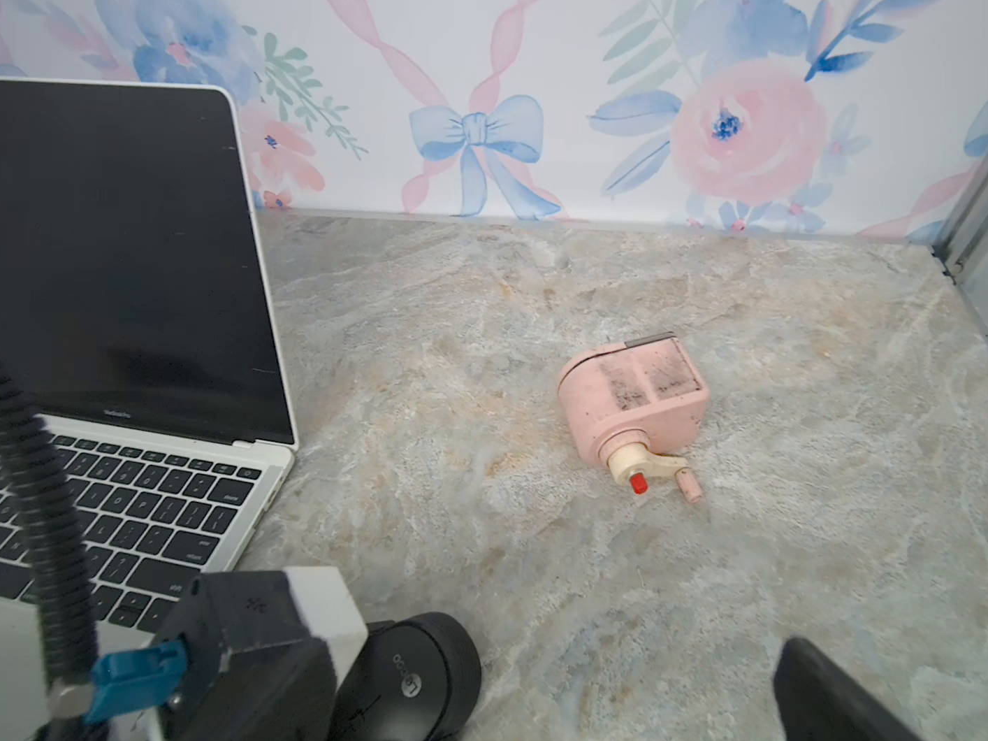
the black oval mouse at (419, 672) lateral side vs the fingertips ... left
gripper-frame vertical shift to the black oval mouse at (419, 672) ... down 12.3 cm
fingertip plane to the black oval mouse at (419, 672) ... 8.3 cm
forward gap from fingertips along the gripper's pointing direction to the pink pencil sharpener at (632, 405) ... 20.0 cm
sideways move to the pink pencil sharpener at (632, 405) ... right 4.4 cm
